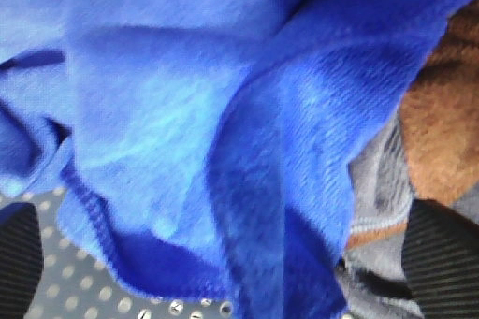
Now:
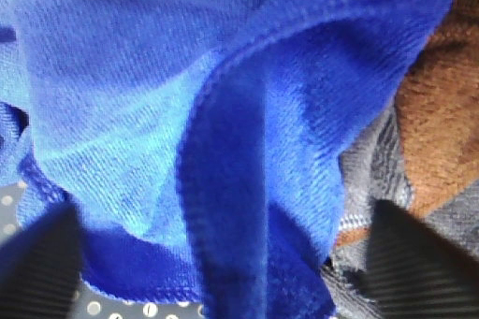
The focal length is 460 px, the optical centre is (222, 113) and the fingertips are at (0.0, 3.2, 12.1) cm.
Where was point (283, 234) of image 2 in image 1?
[298, 235]
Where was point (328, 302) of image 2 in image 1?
[341, 298]
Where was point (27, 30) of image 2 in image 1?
[77, 57]
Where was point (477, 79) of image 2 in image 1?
[471, 94]
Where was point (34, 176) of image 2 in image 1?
[74, 183]
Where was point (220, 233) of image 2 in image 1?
[244, 230]
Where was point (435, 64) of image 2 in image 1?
[433, 81]
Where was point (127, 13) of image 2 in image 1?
[162, 41]
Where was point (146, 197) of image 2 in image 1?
[173, 202]
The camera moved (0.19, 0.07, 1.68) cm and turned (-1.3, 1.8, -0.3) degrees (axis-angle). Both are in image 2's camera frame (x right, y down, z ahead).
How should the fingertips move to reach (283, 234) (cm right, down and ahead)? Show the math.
Match in image 1: (298, 235)
Lens distortion: small
Corrected for the turn = (298, 235) rotated by (1.3, -1.8, 0.3) degrees = (282, 224)
Disparity in y = 224 - 234 = -10 px
Pixels from centre = 224 - 113 = 111 px
Depth = (focal length * move down - pixels from centre * move ahead) / disparity = (460 * 0.07 - 111 * 1.68) / (-10) = (32.2 - 186.48) / (-10) = -154.28 / (-10) = 15.4 cm
Right of the camera = (x - centre x) * depth / focal length = (283 - 222) * 15.4 / 460 = 2.0 cm
Down from the camera = (y - centre y) * depth / focal length = (234 - 113) * 15.4 / 460 = 4.1 cm
Offset = (right, down, depth) - fingertips = (2.0, 4.1, 15.4) - (0.0, 3.2, 12.1) = (2.0, 0.9, 3.3) cm
If I closed now, would that point be between the fingertips? no
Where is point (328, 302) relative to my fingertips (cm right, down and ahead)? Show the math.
Match in image 1: (341, 298)
Lens distortion: small
Corrected for the turn = (341, 298) rotated by (1.3, -1.8, 0.3) degrees = (324, 285)
Disparity in y = 285 - 302 = -17 px
Pixels from centre = 285 - 113 = 172 px
Depth = (focal length * move down - pixels from centre * move ahead) / disparity = (460 * 0.07 - 172 * 1.68) / (-17) = (32.2 - 288.96) / (-17) = -256.76 / (-17) = 15.1 cm
Right of the camera = (x - centre x) * depth / focal length = (328 - 222) * 15.1 / 460 = 3.5 cm
Down from the camera = (y - centre y) * depth / focal length = (302 - 113) * 15.1 / 460 = 6.2 cm
Offset = (right, down, depth) - fingertips = (3.5, 6.2, 15.1) - (0.0, 3.2, 12.1) = (3.5, 3.0, 3.0) cm
If I closed now, would that point be between the fingertips? no
